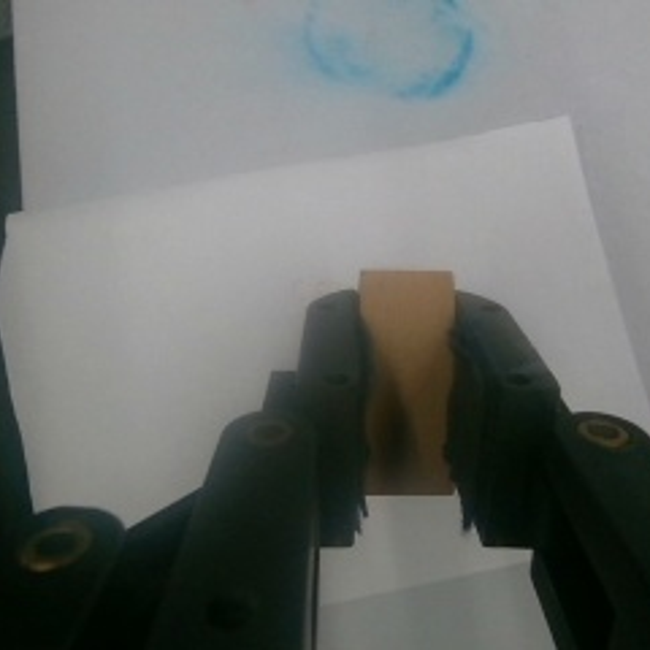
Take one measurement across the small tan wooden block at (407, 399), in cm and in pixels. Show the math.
Real size ≈ 3.7 cm
Endpoints: (407, 272), (407, 494)
Size in the image = 494 - 272 = 222 px
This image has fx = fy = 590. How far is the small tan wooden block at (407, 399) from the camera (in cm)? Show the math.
Distance from the camera = focal length * real size / size in the image = 590 * 3.7 / 222 = 9.8 cm
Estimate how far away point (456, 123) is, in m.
0.163
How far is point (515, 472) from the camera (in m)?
0.078
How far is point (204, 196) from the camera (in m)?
0.156
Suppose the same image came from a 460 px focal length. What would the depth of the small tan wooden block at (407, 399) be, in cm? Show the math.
Distance from the camera = focal length * real size / size in the image = 460 * 3.7 / 222 = 7.7 cm
